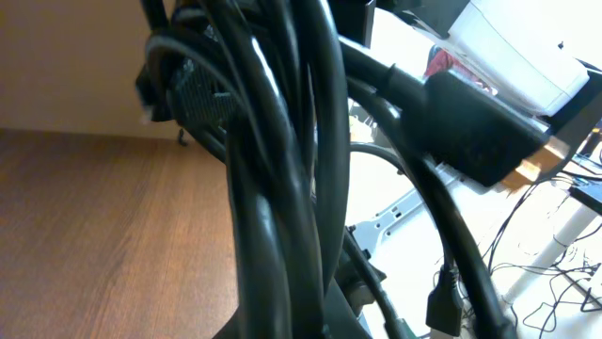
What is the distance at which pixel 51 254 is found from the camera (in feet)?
1.646

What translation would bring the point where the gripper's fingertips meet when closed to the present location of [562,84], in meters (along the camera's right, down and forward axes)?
(0.260, -0.119, 0.205)

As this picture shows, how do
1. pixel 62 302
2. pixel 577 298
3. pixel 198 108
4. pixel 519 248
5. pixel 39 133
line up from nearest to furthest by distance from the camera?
1. pixel 198 108
2. pixel 62 302
3. pixel 39 133
4. pixel 577 298
5. pixel 519 248

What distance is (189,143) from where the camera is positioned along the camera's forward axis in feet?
2.839

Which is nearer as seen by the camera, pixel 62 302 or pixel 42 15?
pixel 62 302

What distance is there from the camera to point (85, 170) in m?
0.687

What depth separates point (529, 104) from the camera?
0.311 meters

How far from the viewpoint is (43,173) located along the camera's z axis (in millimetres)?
654

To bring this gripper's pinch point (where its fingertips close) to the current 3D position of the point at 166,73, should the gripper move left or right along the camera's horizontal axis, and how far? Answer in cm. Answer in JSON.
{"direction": "left", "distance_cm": 4.0}

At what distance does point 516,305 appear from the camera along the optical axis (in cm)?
130.4

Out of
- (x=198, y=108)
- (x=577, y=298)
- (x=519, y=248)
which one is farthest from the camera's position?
(x=519, y=248)

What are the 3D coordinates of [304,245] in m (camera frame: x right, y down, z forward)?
(0.001, 0.016, 0.066)

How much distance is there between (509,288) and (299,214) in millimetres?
1628

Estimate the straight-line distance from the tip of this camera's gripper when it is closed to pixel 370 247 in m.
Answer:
0.322

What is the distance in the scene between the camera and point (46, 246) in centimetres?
51.3

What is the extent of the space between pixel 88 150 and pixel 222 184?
347mm

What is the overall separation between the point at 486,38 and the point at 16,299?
2.190 ft

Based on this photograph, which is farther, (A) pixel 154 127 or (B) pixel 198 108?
(A) pixel 154 127

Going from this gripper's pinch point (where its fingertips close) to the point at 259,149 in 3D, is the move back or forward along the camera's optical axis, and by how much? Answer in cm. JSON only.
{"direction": "back", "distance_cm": 2.7}

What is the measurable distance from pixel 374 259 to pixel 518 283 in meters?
1.262

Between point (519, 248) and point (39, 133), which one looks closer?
point (39, 133)

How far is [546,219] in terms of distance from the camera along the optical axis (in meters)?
1.323

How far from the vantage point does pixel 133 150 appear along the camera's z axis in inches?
30.98

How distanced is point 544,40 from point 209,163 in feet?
2.329

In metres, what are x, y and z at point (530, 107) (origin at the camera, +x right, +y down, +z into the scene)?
(0.239, -0.065, 0.316)

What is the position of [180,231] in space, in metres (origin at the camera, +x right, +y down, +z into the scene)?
(-0.237, 0.119, 0.594)

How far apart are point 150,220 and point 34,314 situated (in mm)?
218
